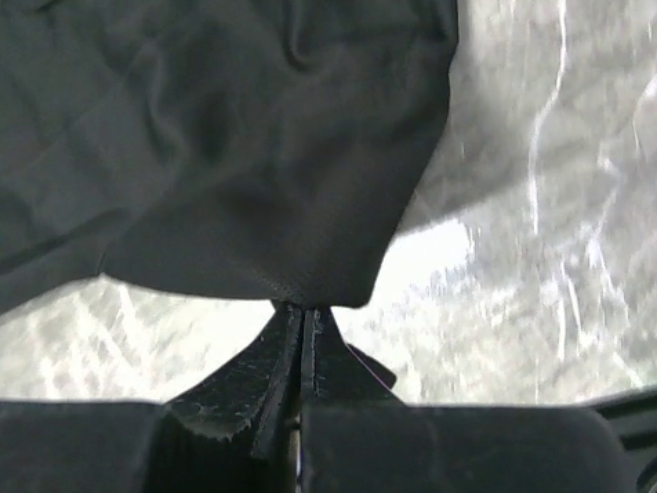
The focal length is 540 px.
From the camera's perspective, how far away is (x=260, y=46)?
0.742ft

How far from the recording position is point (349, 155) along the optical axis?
0.218 m

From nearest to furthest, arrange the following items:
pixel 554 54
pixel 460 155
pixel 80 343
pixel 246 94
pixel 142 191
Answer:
pixel 554 54 < pixel 460 155 < pixel 246 94 < pixel 142 191 < pixel 80 343

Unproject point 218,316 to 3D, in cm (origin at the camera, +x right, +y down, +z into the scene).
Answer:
(-5.7, 3.7, 28.3)

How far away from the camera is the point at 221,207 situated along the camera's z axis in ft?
0.798

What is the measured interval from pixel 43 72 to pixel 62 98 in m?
0.016

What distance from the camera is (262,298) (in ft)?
0.807

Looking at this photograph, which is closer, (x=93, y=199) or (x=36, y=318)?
(x=93, y=199)

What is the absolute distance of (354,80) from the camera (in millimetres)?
214

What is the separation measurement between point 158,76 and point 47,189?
0.097 m

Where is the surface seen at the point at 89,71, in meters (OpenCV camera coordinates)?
(-0.115, -0.084, 0.259)

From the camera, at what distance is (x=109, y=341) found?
1.043ft

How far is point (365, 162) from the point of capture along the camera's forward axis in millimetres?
217

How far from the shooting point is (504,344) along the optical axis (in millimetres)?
234

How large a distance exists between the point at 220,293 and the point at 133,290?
0.233 ft

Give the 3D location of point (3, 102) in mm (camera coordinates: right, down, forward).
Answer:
(-171, -75, 282)

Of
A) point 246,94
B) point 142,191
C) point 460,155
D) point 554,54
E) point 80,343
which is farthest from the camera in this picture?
point 80,343

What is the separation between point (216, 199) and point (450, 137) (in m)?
0.106

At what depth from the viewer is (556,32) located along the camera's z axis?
0.619ft

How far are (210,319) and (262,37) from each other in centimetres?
14.3

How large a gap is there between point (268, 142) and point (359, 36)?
58 mm

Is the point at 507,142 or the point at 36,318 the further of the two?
the point at 36,318

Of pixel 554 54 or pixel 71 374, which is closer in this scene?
pixel 554 54
